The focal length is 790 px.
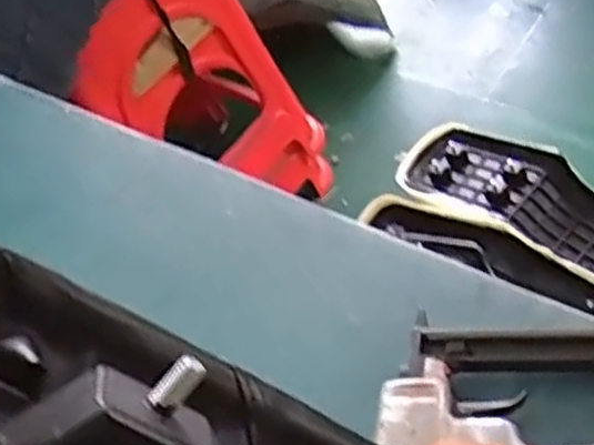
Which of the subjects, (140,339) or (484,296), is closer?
(140,339)

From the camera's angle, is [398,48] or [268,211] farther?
[398,48]

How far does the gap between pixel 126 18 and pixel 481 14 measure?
881 mm

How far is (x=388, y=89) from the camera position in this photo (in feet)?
5.331

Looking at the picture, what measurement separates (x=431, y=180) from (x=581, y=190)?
28.2 centimetres

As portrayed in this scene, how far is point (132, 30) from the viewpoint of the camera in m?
1.162

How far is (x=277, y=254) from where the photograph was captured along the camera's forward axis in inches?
20.93

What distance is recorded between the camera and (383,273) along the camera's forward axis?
497mm

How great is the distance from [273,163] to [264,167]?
0.016 meters

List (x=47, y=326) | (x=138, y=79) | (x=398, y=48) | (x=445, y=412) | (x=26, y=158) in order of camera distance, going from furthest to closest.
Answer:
(x=398, y=48) > (x=138, y=79) > (x=26, y=158) > (x=445, y=412) > (x=47, y=326)

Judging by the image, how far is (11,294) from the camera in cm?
21.8

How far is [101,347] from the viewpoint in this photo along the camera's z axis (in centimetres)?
22.7

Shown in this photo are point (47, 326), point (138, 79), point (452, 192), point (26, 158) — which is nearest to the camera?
point (47, 326)

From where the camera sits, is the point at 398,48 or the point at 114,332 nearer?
the point at 114,332

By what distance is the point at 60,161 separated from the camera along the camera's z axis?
65.5 cm

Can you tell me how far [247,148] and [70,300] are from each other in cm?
122.4

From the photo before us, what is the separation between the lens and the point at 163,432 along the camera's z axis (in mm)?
177

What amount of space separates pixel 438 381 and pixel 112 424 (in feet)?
0.834

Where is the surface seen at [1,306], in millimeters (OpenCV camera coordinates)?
(-69, 21, 217)

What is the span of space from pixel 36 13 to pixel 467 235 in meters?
0.636

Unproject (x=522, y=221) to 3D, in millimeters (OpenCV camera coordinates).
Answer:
(379, -4, 1301)

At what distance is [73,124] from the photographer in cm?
65.7

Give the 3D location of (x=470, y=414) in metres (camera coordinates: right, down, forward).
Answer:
(0.087, 0.098, 0.393)
